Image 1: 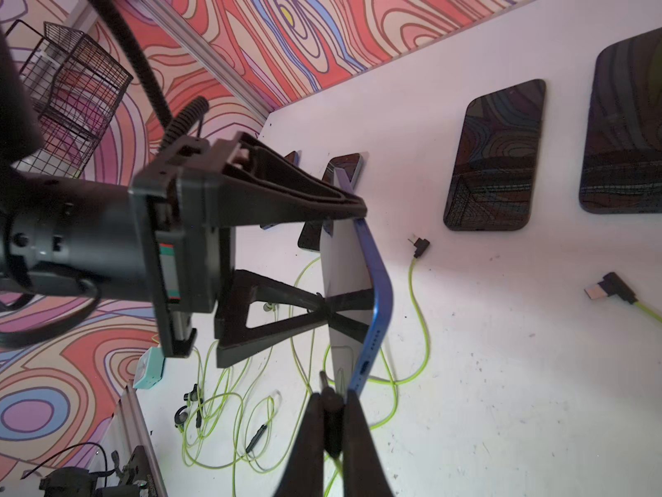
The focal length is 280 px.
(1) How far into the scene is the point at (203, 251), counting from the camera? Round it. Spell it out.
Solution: thirteen centimetres
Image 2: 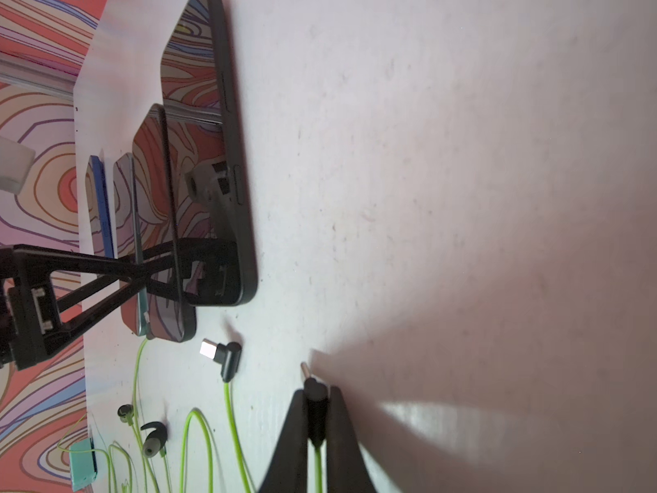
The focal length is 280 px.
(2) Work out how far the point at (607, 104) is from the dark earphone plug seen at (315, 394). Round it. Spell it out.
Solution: ten centimetres
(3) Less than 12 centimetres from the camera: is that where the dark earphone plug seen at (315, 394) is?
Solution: yes
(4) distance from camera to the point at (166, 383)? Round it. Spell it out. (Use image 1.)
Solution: fifty-three centimetres
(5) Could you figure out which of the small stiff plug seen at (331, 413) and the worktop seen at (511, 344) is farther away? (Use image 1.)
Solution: the worktop
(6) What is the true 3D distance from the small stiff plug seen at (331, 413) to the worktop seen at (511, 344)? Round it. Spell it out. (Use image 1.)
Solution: nineteen centimetres
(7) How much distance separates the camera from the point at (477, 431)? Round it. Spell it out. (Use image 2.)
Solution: seven centimetres
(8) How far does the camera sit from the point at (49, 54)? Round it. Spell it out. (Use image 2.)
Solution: forty-six centimetres
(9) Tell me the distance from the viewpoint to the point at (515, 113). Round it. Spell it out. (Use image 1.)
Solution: twenty-seven centimetres
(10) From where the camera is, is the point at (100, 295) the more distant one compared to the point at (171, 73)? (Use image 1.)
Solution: no
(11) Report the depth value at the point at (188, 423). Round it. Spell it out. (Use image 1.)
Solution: forty-three centimetres
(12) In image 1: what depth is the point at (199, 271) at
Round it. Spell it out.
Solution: thirteen centimetres
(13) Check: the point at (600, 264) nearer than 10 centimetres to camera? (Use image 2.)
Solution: yes
